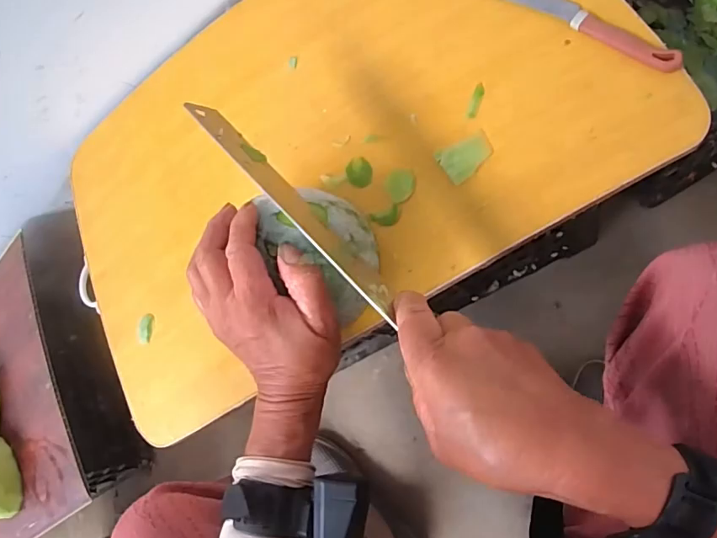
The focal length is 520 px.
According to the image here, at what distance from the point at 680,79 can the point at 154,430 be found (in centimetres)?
57.5

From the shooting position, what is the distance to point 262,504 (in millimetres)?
304

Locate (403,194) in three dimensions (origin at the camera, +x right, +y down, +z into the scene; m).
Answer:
(0.035, -0.060, 0.410)

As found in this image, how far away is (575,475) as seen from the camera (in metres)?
0.209

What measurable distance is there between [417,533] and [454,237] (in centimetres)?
46.8

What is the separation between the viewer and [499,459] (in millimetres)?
226

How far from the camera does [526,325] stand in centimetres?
64.8

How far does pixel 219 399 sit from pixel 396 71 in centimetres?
32.8

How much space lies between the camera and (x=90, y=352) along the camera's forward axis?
2.878 feet

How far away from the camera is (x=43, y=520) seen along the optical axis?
56.8 cm

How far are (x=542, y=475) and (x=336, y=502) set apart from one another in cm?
14.4

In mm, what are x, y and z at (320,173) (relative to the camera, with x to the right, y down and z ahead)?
(-33, -83, 446)

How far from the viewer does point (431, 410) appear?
24.9 centimetres

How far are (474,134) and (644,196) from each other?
0.352 metres

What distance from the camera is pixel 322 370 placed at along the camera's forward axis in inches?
13.25

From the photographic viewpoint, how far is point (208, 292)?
1.115 feet

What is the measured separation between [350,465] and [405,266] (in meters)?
0.403

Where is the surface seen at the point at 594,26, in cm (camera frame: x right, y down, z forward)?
(19.0, -21.3, 37.1)
